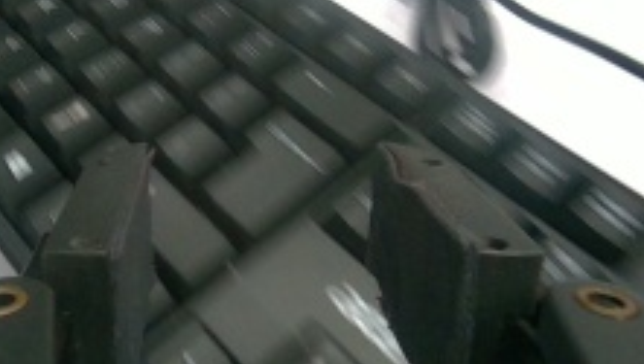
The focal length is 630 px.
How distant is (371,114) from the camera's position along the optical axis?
0.176 meters

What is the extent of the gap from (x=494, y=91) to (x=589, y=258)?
7.8 centimetres

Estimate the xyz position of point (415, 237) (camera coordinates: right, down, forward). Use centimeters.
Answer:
(1.2, 0.8, 9.1)

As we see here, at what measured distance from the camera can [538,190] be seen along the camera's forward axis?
0.547 feet

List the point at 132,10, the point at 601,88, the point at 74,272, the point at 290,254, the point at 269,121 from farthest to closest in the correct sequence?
the point at 601,88 → the point at 132,10 → the point at 269,121 → the point at 290,254 → the point at 74,272

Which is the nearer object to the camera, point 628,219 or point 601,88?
point 628,219

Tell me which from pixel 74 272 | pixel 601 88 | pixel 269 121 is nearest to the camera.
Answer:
pixel 74 272

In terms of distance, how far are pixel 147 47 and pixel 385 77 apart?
71 millimetres

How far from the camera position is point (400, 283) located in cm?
9.6

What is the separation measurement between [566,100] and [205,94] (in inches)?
4.75

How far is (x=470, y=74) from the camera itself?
0.675ft

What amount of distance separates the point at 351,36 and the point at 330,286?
0.272 ft

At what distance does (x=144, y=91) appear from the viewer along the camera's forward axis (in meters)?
0.174

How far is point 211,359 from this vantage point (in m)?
0.132

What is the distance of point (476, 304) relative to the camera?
78mm

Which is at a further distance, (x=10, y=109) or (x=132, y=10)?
(x=132, y=10)

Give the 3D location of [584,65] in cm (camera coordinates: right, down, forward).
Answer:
(8.8, -4.0, 23.4)

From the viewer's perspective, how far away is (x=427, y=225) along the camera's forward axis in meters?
0.087

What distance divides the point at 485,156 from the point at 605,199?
1.13 inches

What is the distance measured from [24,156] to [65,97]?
0.023m

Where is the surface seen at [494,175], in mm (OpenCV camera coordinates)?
(43, -2, 172)

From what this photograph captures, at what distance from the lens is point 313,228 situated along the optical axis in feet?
0.516

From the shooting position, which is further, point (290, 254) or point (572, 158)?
point (572, 158)
